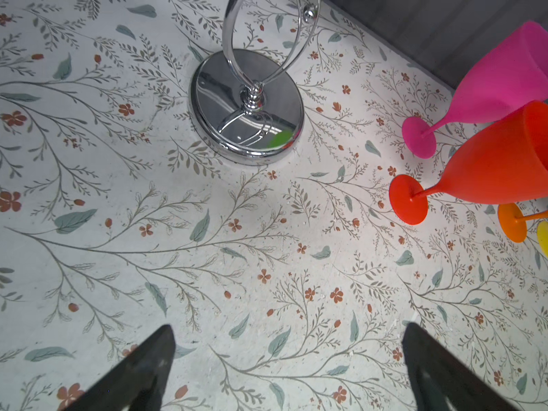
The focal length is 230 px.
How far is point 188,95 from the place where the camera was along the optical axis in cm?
29.0

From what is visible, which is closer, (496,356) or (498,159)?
(498,159)

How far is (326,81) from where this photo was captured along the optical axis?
0.358 metres

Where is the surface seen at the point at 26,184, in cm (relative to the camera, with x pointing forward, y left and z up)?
(22.4, 22.4, 1.8)

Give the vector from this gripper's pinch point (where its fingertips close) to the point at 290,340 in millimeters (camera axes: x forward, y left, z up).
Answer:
(156, -14, -86)

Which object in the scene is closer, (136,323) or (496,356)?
(136,323)

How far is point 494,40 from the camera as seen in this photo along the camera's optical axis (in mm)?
390

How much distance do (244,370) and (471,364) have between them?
318 millimetres

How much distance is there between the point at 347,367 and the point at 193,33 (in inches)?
17.11

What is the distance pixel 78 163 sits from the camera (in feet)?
0.783

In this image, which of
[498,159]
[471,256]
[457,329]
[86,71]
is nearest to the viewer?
[498,159]

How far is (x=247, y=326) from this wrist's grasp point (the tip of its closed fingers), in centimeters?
16.6

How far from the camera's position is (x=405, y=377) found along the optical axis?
0.274 metres

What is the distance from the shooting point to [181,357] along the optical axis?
221mm

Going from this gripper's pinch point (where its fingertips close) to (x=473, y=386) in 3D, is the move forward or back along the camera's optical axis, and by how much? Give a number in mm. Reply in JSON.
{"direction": "back", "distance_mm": 34}

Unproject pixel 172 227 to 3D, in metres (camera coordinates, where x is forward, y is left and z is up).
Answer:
(0.247, 0.105, -0.022)

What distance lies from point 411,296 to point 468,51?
0.451 m

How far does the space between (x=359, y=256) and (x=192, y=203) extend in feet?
0.706

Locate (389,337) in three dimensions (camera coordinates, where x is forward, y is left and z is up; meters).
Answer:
(0.281, -0.146, -0.155)

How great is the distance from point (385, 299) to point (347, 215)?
11.3cm

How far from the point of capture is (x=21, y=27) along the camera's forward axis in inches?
10.07

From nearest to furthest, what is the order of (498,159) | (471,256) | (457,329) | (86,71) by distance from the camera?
(498,159), (86,71), (457,329), (471,256)

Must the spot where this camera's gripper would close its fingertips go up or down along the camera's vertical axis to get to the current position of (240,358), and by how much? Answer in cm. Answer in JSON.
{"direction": "down", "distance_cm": 9.2}

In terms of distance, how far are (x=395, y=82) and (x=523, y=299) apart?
0.411 metres

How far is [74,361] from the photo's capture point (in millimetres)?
202

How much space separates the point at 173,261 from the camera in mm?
239

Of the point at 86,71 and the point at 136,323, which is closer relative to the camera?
the point at 136,323
